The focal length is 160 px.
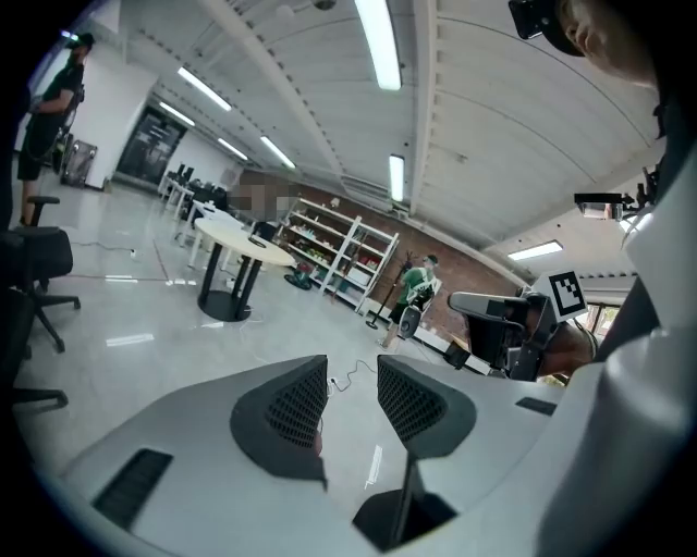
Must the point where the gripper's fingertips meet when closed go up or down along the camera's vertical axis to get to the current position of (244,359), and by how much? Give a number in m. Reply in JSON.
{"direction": "down", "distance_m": 0.572}

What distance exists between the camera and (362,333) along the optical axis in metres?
2.724

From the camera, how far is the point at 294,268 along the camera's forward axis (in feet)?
14.109

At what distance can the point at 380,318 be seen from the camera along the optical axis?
162.70 inches

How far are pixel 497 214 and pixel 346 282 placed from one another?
11.211 ft

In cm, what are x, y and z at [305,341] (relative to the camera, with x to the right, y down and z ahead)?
(-49.1, 70.9, 171.7)

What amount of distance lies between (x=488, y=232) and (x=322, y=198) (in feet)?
14.752

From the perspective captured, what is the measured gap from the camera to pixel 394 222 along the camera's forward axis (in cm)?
413.4

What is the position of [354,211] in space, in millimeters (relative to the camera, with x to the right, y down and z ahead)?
(134, -1877, 4459)

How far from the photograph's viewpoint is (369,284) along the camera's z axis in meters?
3.600

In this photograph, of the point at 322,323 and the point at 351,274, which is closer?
the point at 322,323

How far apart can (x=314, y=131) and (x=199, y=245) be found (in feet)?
9.561

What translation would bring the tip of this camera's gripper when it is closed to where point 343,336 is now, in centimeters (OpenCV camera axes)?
(-9.6, 80.2, 216.3)

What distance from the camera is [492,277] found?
3.355 metres

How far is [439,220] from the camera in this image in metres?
3.569

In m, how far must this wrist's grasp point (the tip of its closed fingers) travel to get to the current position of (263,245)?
1.665

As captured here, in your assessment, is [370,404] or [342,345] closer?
[370,404]

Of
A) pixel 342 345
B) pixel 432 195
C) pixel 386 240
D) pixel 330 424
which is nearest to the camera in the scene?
pixel 330 424

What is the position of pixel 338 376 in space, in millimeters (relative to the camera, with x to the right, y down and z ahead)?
(-109, 940, 1402)

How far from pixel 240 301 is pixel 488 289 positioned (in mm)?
4933

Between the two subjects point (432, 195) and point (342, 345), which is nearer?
point (342, 345)

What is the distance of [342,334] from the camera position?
2.341m

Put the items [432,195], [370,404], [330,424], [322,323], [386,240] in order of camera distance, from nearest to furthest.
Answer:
1. [330,424]
2. [370,404]
3. [322,323]
4. [432,195]
5. [386,240]

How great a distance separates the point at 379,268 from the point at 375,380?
238.2cm

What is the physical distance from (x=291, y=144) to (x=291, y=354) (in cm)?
447.2

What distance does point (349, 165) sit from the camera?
333.4 centimetres

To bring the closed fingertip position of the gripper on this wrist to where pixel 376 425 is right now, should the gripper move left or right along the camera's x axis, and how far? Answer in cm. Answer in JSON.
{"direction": "right", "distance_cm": 19.5}
